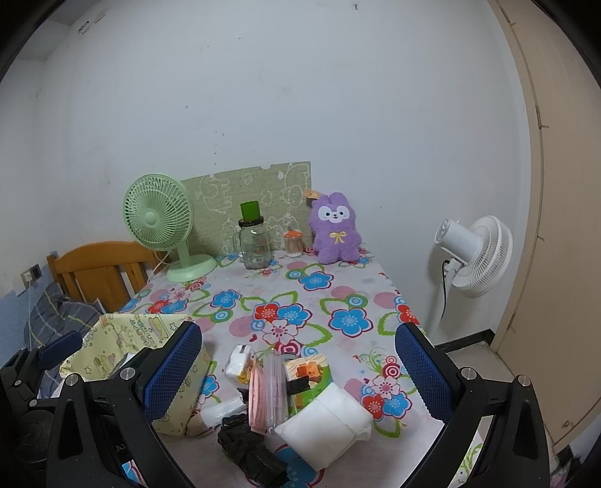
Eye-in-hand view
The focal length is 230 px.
Input: How far from the camera would you say the black crumpled bag near (251, 451) is? If it isn't there, say "not visible".
Output: I'd say 6.6 in.
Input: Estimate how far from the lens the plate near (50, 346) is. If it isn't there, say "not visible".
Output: not visible
Input: Where in the image can you see a small tissue pack? If it isn't there, say "not visible".
Output: (236, 366)
Input: what depth is pixel (378, 324) at
Output: I'd say 15.3 in.
Input: Pixel (126, 291) further away than pixel (135, 136)?
Output: Yes.
